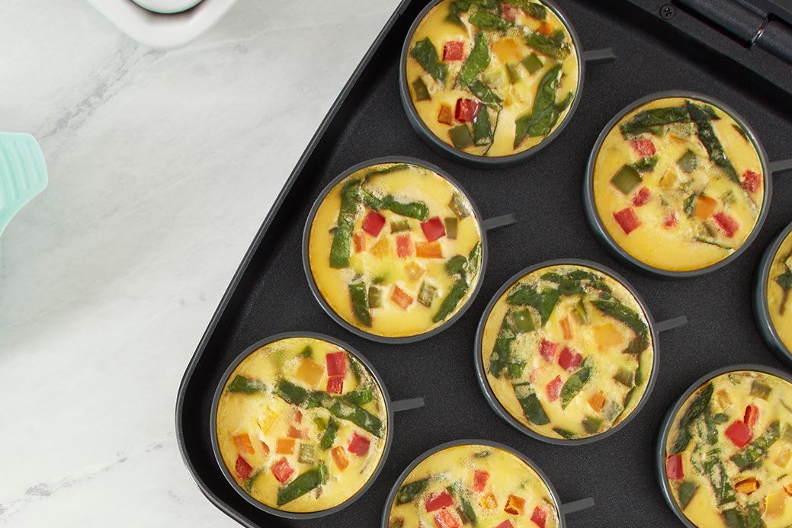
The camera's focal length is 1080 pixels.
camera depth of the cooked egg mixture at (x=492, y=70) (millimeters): 392
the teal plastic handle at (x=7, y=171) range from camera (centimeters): 39
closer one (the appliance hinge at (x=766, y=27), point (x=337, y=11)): appliance hinge at (x=766, y=27)
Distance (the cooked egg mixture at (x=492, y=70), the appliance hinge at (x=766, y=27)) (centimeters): 9
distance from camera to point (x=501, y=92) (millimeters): 392
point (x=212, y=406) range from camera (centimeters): 38
